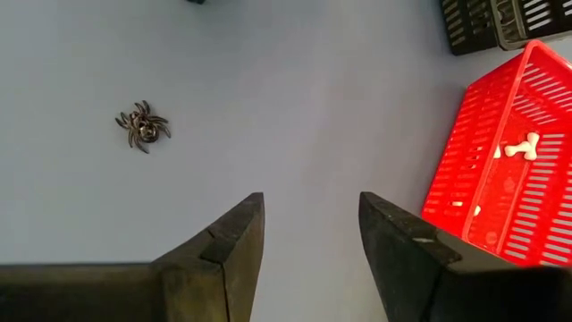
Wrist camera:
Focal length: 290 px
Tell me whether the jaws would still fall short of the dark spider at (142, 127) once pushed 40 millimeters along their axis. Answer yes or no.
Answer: yes
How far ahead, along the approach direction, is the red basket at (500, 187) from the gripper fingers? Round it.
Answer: about 13 centimeters
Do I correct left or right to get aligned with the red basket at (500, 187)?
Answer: right
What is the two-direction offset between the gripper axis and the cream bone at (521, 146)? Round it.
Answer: right: 20 centimeters / down: 2 centimeters
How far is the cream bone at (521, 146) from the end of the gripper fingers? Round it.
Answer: about 25 centimeters
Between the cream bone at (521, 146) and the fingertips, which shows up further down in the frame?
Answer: the fingertips
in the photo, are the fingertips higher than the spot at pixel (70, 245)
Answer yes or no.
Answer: yes
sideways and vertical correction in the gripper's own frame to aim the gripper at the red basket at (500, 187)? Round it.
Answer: right: 18 centimeters / down: 6 centimeters
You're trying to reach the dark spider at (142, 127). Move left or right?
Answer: left
